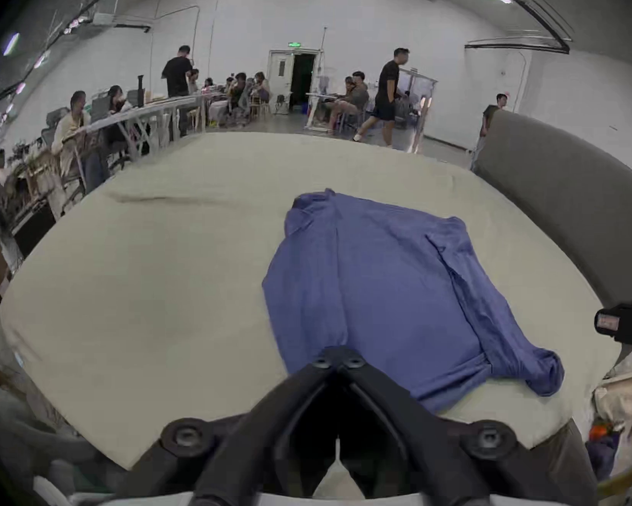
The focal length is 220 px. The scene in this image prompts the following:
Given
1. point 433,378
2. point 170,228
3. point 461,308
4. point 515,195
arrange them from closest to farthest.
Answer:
point 433,378 < point 461,308 < point 170,228 < point 515,195

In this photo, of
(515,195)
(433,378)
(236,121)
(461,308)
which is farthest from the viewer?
(236,121)

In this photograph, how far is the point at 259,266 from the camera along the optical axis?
13.89 inches

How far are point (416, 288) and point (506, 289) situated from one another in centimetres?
24.0

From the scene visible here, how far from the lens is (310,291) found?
0.319 metres

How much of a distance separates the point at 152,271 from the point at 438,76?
8.188 m

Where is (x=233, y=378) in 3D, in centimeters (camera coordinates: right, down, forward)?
(-10.0, 14.5, 21.8)

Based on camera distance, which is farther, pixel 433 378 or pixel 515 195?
pixel 515 195

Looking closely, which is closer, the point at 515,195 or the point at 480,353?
the point at 480,353

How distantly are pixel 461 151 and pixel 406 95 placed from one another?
9.073ft

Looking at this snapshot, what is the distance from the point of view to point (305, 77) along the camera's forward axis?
5.158 meters

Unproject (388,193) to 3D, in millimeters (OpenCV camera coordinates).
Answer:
(220, -183, 630)

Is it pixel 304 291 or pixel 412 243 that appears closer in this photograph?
pixel 304 291

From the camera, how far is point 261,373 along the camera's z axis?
0.742ft

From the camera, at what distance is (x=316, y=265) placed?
36.2 cm

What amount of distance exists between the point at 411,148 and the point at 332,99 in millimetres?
2058

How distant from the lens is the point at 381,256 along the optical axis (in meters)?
0.395

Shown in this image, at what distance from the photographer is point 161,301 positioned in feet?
0.920

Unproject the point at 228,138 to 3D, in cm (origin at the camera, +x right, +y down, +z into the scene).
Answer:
(-49.1, -62.0, 104.2)

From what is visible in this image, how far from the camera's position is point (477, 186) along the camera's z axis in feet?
2.991

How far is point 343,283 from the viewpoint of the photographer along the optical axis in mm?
338

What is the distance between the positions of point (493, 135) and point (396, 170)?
2.965 ft

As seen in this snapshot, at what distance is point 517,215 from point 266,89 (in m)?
5.569
